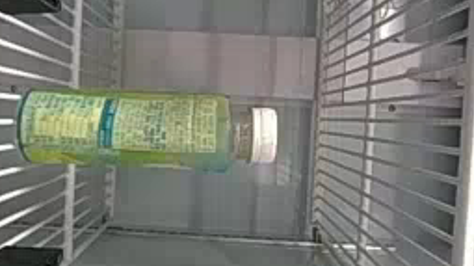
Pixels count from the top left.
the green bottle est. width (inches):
2.1
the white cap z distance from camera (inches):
11.2
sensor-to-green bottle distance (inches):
10.7
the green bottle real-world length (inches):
6.9
